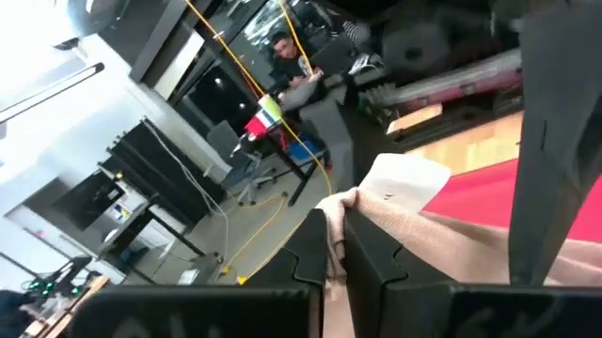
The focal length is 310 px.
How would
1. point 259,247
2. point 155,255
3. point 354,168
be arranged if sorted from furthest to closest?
1. point 155,255
2. point 259,247
3. point 354,168

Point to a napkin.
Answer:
(396, 211)

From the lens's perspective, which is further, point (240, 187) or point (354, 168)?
point (240, 187)

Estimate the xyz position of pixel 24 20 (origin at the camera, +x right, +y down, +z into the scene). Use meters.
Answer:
(-2.815, -1.539, 3.057)

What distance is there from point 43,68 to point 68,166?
1240 mm

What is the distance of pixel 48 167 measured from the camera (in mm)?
3776

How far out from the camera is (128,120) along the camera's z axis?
14.454 feet

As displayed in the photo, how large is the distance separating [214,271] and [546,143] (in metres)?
3.57

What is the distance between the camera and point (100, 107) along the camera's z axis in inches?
163.76

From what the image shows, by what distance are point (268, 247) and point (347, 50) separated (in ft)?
6.15

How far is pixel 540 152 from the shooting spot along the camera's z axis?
0.09 m

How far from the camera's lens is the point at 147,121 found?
451.6 cm

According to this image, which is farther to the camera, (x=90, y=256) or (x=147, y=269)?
(x=147, y=269)

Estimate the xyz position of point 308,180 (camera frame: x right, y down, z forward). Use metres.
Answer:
(0.047, 0.095, 3.487)

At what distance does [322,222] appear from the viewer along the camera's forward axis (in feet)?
0.30

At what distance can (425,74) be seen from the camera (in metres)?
0.14

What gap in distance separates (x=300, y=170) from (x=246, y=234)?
3.180 ft

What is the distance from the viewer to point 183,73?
13.958 feet
